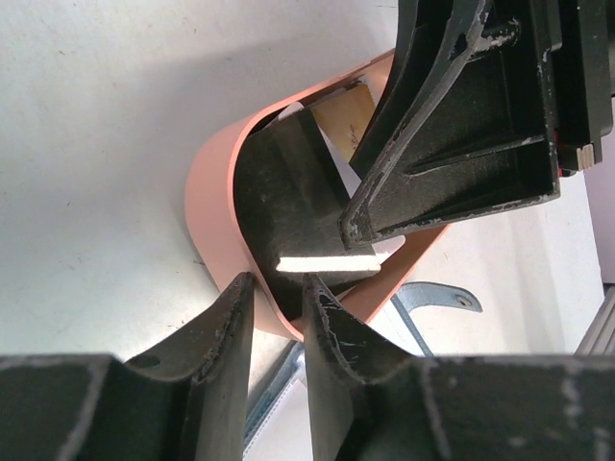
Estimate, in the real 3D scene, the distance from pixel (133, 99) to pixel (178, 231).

~56 mm

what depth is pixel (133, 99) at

~160 mm

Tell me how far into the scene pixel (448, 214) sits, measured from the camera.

~167 mm

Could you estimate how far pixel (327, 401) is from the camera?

~68 mm

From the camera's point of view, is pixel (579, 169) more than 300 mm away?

no

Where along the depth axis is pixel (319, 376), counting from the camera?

~82 mm

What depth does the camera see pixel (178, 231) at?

~170 mm

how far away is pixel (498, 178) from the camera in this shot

~169 mm

